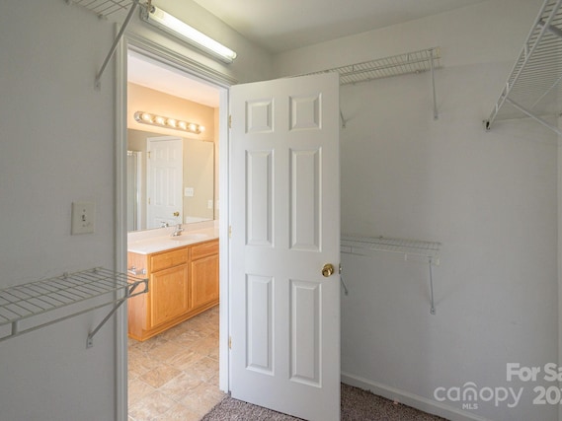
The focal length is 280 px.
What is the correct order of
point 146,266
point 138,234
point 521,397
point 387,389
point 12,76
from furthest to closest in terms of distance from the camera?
point 138,234, point 146,266, point 387,389, point 521,397, point 12,76

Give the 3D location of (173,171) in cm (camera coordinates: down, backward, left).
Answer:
(-48, -353, 132)

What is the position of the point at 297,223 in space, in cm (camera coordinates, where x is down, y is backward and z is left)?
(8, -169, -10)

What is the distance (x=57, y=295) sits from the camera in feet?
3.52

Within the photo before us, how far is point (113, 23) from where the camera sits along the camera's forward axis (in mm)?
1274

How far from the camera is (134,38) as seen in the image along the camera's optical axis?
1344 millimetres

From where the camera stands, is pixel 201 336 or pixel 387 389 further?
pixel 201 336

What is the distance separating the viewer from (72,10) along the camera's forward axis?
115cm

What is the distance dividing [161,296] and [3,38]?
2.34 m

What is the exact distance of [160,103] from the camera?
345 cm

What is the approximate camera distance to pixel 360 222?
197 centimetres

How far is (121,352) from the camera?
132 cm

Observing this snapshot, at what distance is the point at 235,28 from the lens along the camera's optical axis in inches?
74.8

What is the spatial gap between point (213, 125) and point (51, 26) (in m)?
3.09

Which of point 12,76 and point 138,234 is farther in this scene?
point 138,234

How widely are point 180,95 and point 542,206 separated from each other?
3702 millimetres

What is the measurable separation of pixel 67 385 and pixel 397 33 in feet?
8.30

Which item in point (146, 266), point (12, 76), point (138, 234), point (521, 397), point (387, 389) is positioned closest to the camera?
point (12, 76)

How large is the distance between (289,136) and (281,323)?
1150mm

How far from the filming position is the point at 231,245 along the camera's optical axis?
74.8 inches

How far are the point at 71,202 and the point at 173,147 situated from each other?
8.32 ft

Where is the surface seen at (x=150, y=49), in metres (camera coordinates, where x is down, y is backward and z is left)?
(-0.79, -1.42, 0.64)

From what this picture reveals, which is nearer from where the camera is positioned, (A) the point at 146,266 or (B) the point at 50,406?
(B) the point at 50,406
